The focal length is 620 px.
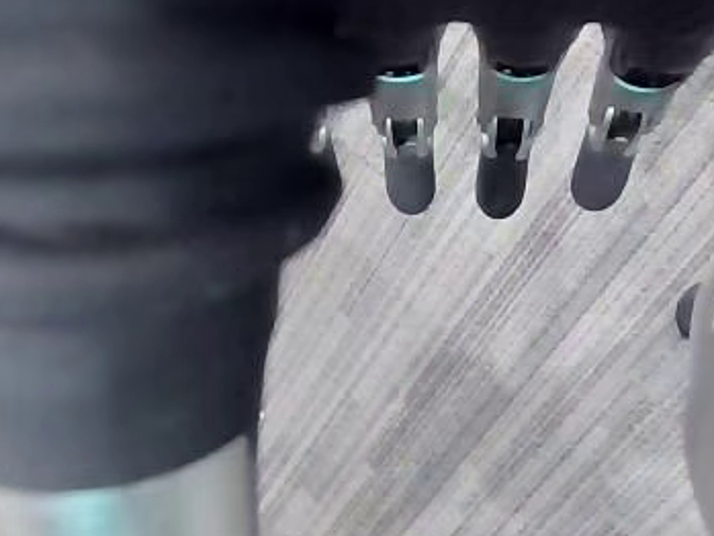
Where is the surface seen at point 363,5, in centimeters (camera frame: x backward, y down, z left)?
(-6.0, -2.4, -0.1)

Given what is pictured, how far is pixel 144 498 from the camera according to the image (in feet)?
0.222

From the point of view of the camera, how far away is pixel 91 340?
0.058 m

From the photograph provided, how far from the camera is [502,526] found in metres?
0.640

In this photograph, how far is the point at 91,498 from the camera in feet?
0.217

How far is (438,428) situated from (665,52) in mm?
625

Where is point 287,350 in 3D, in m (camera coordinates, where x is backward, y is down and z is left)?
(-0.789, 0.106, 0.088)

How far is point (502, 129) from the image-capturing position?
149 millimetres

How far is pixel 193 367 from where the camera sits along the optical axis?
0.063 metres

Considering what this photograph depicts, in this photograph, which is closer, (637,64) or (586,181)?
(637,64)

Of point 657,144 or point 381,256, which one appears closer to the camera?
point 657,144

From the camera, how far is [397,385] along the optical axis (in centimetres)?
70.7

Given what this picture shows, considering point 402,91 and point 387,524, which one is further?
point 387,524

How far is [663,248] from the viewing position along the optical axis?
555 millimetres

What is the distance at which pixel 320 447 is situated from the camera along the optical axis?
76.6 centimetres

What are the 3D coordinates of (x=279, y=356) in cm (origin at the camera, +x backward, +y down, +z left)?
(-79.7, 11.5, 9.9)

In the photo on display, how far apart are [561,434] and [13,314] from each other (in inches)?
24.48

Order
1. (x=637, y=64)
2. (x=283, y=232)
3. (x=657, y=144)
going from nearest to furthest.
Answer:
(x=283, y=232), (x=637, y=64), (x=657, y=144)

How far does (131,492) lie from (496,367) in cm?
60.7

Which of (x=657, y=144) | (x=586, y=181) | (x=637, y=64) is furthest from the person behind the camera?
(x=657, y=144)

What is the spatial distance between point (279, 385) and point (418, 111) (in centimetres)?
69.3

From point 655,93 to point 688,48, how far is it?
2.0cm

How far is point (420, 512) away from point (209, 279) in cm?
69.9
